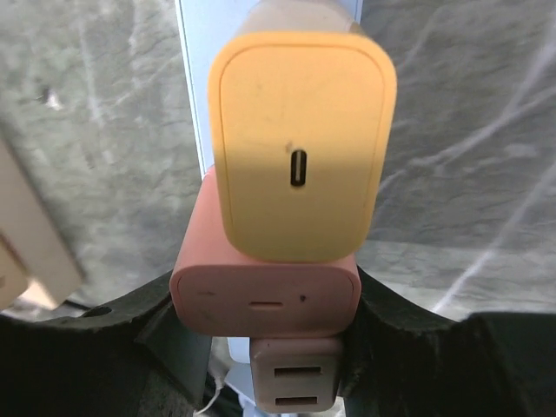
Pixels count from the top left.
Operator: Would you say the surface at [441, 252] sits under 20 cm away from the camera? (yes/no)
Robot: Yes.
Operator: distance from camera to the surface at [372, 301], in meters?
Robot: Approximately 0.08 m.
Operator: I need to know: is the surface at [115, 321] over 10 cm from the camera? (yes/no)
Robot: No.
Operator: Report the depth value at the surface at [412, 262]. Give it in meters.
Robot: Approximately 0.15 m.
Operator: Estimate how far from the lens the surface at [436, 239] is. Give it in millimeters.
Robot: Approximately 139 mm.
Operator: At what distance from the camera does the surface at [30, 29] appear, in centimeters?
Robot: Approximately 14 cm.
